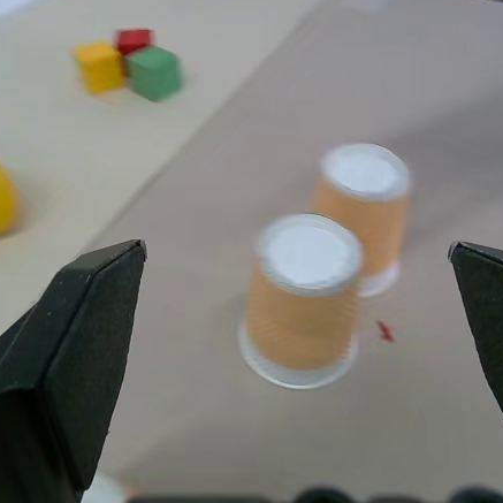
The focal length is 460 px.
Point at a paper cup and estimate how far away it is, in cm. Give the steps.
Pixel: (298, 330)
Endpoints: (249, 298), (356, 304)
Size in the image = √((356 − 249)² + (304 − 298)²) = 107 px
Real size ≈ 5.8 cm
Depth = focal length × real size / size in the image = 460 × 5.8 / 107 = 24.9 cm
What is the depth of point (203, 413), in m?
0.258
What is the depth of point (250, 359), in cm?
28.2
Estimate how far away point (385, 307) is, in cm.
30.8
